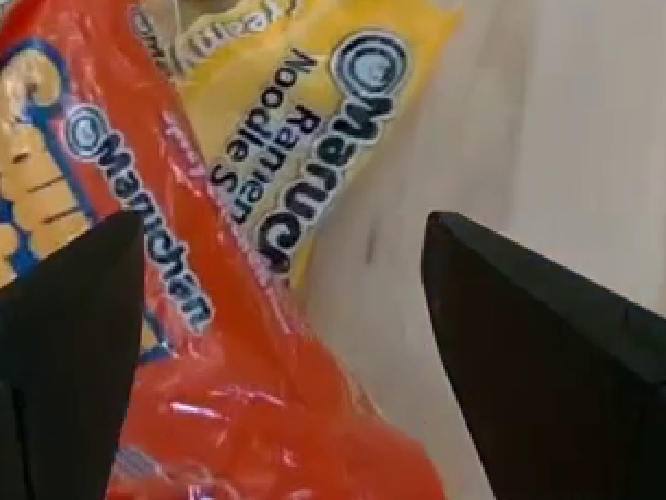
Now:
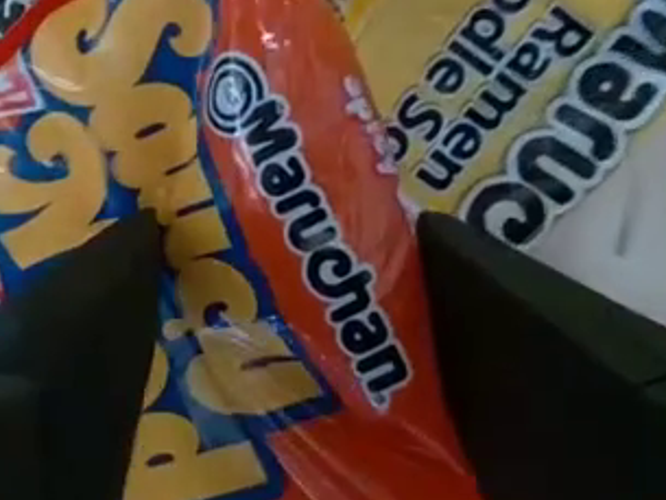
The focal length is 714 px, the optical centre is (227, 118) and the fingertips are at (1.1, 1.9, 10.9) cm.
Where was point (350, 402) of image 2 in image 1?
[179, 333]
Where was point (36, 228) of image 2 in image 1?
out of view
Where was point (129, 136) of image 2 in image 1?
[9, 162]
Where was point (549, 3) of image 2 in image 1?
[293, 102]
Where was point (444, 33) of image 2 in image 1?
[234, 124]
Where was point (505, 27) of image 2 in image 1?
[269, 118]
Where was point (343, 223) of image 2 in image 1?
[165, 214]
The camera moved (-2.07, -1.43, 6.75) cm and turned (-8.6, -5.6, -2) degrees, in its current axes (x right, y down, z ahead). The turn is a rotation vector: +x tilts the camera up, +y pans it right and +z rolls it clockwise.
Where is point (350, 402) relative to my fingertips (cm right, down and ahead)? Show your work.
Same point in image 1: (179, 333)
Lens distortion: small
With the camera's turn undone = (179, 333) rotated by (8.6, 5.6, 2) degrees = (244, 219)
Parallax in y = 219 - 402 = -183 px
Pixels from centre = 219 - 118 = 101 px
Depth = (focal length * move down - pixels from centre * move ahead) / parallax = (714 * (-1.43) - 101 * 6.75) / (-183) = (-1021.02 - 681.75) / (-183) = -1702.77 / (-183) = 9.3 cm
Right of the camera = (x - centre x) * depth / focal length = (350 - 227) * 9.3 / 714 = 1.6 cm
Down from the camera = (y - centre y) * depth / focal length = (402 - 118) * 9.3 / 714 = 3.7 cm
Offset = (right, down, depth) - fingertips = (1.6, 3.7, 9.3) - (1.1, 1.9, 10.9) = (0.5, 1.8, -1.6) cm
If I closed now, would that point be between the fingertips? maybe
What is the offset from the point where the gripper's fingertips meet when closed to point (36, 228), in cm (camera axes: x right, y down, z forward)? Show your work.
Same point in image 1: out of view, so can't triangulate
Estimated depth ~ 10.8 cm
Right of the camera = (x - centre x) * depth / focal length = (36 - 227) * 10.8 / 714 = -2.9 cm
Down from the camera = (y - centre y) * depth / focal length = (228 - 118) * 10.8 / 714 = 1.7 cm
Offset = (right, down, depth) - fingertips = (-2.9, 1.7, 10.8) - (1.1, 1.9, 10.9) = (-4.0, -0.2, -0.1) cm
If I closed now, would that point be between the fingertips? maybe
